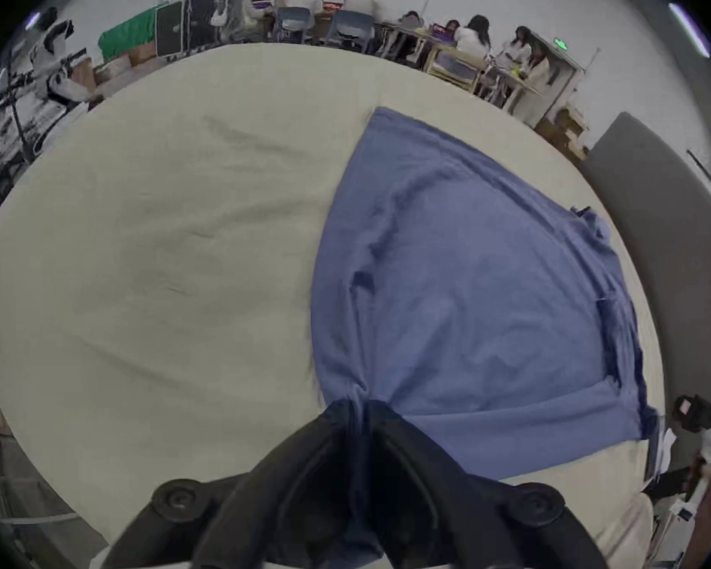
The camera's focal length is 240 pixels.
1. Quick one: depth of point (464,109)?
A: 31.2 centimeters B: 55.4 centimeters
B
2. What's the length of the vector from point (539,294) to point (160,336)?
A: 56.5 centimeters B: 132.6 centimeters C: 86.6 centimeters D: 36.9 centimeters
D
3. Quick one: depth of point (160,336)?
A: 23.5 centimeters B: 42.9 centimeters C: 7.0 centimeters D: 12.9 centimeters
D
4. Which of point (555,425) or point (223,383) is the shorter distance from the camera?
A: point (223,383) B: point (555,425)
A
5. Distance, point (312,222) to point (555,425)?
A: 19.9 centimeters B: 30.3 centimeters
B
